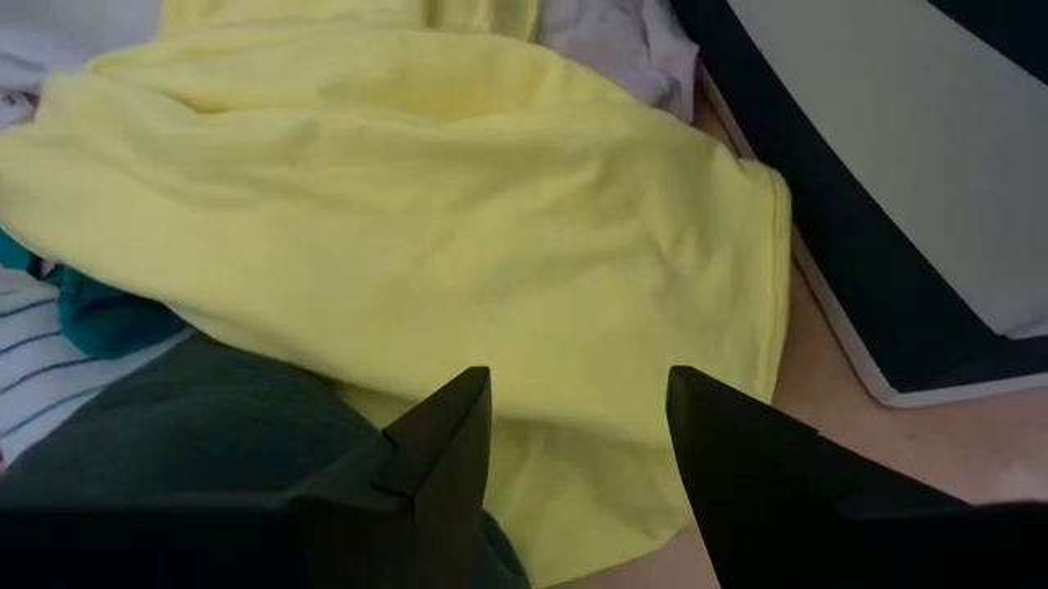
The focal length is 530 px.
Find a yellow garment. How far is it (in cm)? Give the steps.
Position in the image: (398, 202)
Opposite edges: (315, 370), (531, 46)
Span in pixels = √((531 − 315)² + (370 − 46)²) = 389 px
Real span ≈ 16.5 cm
Depth = focal length × real span ÷ span in pixels = 530 × 16.5 ÷ 389 = 22.5 cm
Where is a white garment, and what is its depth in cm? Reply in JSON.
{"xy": [619, 35], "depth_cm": 31.3}
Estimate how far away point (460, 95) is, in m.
0.238
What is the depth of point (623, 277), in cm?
20.9
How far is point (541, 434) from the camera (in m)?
0.227
